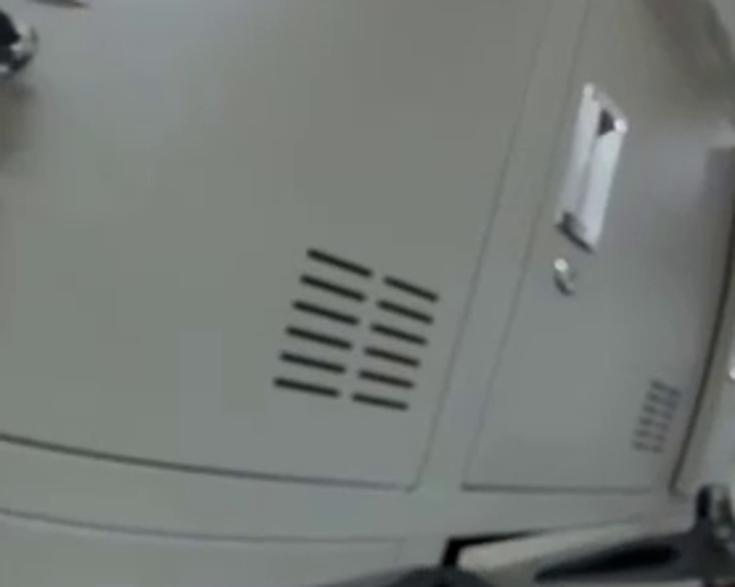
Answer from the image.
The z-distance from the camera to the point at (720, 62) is 12.9in.
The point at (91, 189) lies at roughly 5.5in from the camera.
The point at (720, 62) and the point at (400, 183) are 17.8in apart.
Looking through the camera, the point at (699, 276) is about 12.0in away.
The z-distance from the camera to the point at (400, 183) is 7.3in.
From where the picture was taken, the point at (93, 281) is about 5.5in away.
